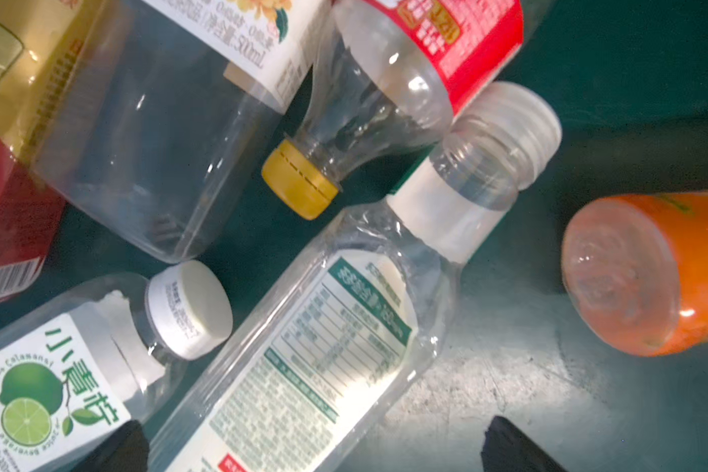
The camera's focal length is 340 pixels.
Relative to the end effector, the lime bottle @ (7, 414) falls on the left.
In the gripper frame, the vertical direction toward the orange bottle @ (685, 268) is up.
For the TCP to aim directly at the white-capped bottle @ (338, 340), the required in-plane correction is 1.0 centimetres right and 0.4 centimetres up.
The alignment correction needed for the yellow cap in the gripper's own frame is 0.4 centimetres left and 4.7 centimetres up.
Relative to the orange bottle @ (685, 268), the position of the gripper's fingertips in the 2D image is lower.
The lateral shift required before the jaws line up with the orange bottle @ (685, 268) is 12.5 centimetres right.
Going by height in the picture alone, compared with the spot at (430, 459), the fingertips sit higher.
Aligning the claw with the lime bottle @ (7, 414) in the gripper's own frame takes 13.6 centimetres left and 4.7 centimetres down.
